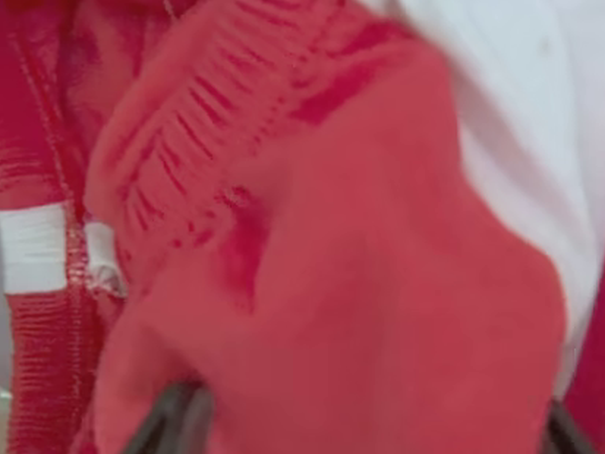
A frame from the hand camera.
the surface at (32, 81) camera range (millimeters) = 168
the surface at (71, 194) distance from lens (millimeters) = 168
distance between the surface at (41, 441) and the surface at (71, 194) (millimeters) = 57
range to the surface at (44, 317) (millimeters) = 167
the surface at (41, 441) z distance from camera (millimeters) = 163
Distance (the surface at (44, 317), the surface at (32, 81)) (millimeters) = 53
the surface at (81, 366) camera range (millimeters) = 165
